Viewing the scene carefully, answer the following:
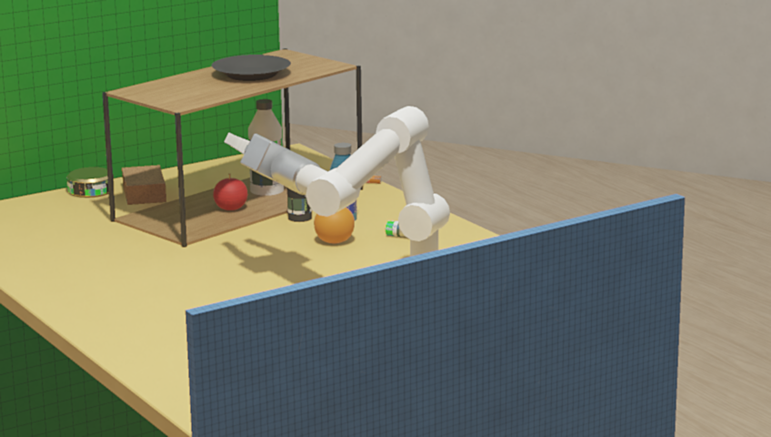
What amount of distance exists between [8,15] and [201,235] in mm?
588

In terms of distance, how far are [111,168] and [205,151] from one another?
1.576 ft

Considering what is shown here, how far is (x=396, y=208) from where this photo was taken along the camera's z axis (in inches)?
130.63

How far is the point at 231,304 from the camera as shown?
2.37 meters

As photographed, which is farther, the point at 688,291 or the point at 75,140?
the point at 688,291

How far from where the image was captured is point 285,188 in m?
3.41

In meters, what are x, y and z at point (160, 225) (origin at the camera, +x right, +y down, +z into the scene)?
(-0.392, 0.012, 3.228)

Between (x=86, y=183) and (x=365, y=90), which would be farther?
(x=365, y=90)

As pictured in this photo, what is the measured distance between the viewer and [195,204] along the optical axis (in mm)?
3335

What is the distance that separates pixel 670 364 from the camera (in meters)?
2.84

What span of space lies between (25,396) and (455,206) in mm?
2329

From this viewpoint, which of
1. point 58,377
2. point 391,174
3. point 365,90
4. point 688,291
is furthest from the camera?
point 365,90

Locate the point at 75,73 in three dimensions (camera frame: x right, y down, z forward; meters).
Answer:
(-0.586, -0.274, 3.495)

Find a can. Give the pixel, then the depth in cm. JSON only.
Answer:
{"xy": [88, 182], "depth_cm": 338.2}

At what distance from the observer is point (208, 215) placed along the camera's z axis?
10.749 ft

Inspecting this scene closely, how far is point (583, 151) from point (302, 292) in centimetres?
383.5

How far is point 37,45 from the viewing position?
3438 millimetres

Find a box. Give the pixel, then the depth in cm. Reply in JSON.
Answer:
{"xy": [144, 185], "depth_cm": 334.7}

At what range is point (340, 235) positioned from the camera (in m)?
3.12
